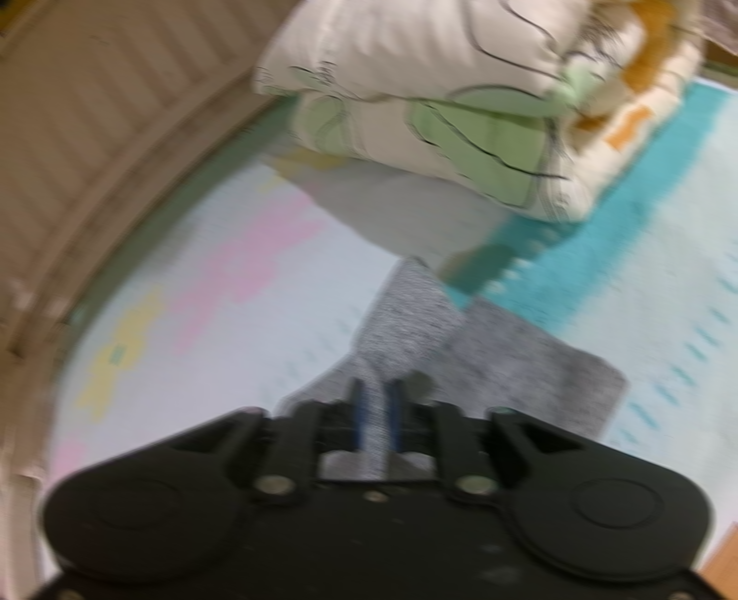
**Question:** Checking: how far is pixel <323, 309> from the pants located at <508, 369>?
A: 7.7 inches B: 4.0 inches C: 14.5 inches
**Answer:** A: 7.7 inches

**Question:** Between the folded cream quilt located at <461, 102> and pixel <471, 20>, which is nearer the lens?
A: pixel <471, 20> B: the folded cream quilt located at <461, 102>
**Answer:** A: pixel <471, 20>

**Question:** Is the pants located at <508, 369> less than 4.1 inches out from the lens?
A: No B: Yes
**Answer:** A: No

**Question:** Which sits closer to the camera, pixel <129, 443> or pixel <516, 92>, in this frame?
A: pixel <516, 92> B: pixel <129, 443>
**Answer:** A: pixel <516, 92>

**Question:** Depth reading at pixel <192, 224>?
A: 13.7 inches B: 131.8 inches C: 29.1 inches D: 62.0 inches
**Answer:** C: 29.1 inches

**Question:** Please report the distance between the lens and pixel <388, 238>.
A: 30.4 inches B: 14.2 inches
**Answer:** B: 14.2 inches

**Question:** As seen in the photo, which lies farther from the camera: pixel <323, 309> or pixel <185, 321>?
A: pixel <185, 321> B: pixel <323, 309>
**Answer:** A: pixel <185, 321>

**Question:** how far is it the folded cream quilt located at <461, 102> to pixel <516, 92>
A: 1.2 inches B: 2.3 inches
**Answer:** B: 2.3 inches

